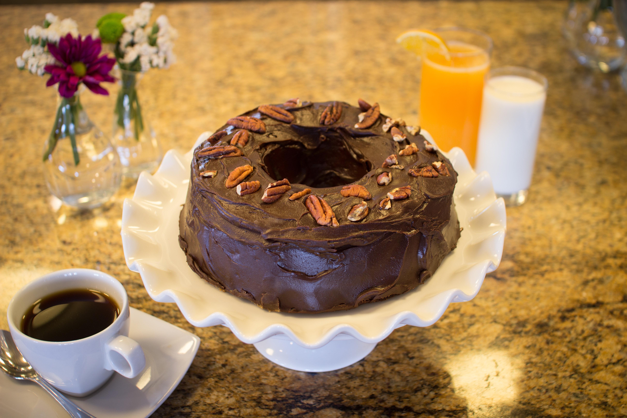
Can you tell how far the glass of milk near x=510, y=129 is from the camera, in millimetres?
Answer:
About 844 millimetres.
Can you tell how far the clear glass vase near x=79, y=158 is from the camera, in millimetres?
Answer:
About 807 millimetres.
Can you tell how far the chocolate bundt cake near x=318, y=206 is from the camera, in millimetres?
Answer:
About 606 millimetres.
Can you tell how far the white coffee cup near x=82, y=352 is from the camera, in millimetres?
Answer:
About 593 millimetres.
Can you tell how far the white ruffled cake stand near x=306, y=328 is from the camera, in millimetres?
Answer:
About 595 millimetres.
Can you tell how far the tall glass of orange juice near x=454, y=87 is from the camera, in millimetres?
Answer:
About 886 millimetres.
